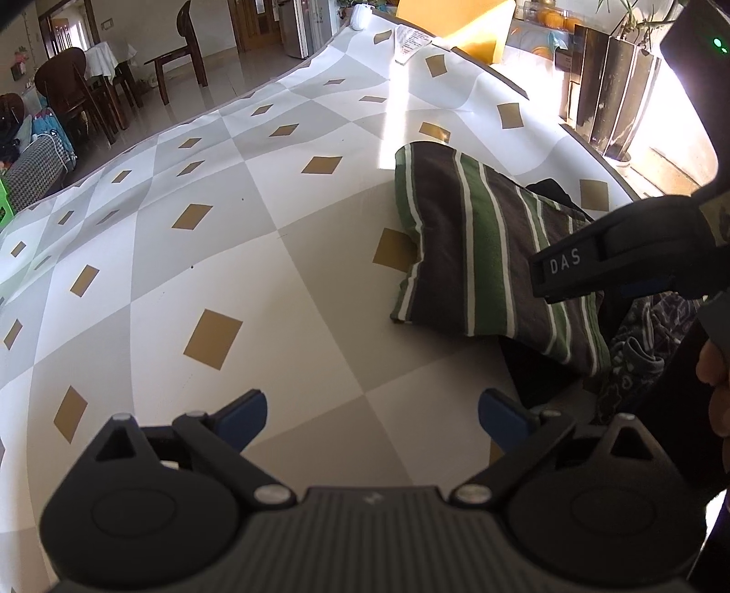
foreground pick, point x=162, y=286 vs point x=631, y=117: point x=162, y=286
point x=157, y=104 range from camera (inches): 79.4
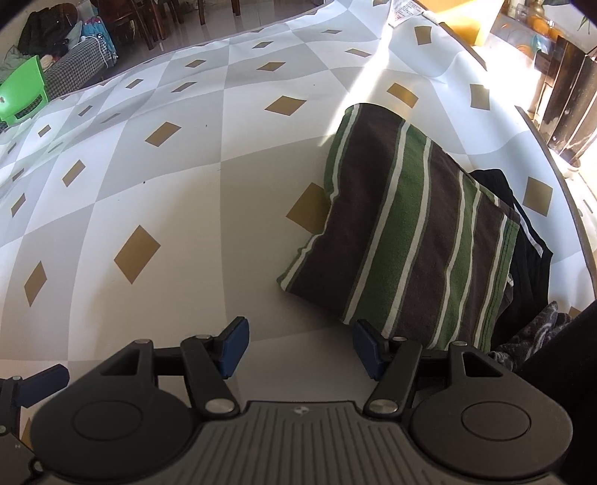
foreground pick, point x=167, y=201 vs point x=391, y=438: point x=391, y=438
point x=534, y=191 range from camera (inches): 11.0
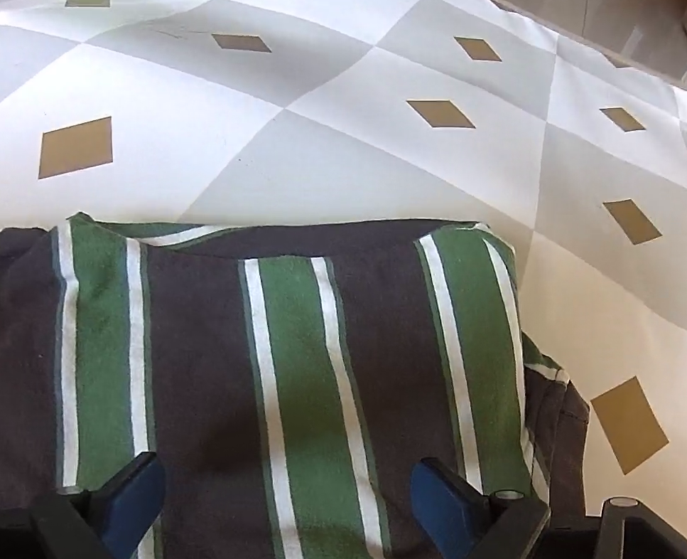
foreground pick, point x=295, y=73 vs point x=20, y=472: point x=20, y=472
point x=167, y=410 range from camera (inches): 7.0
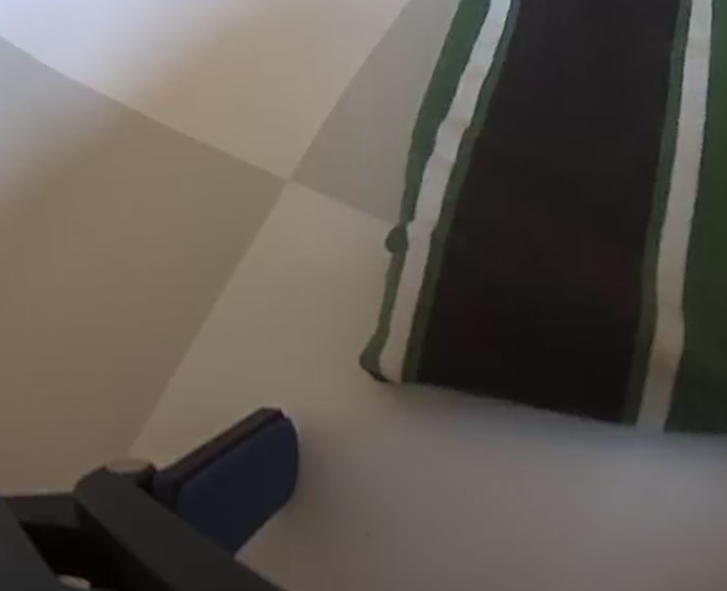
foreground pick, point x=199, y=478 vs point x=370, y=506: point x=199, y=478
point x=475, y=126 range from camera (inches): 6.3
